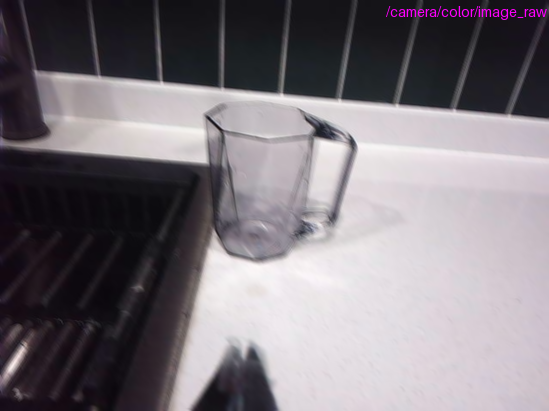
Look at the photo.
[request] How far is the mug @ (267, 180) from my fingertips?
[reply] 17.9 cm away.
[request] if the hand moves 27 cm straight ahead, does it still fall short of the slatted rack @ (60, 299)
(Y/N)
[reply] N
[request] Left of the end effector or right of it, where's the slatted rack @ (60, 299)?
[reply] Should be left.
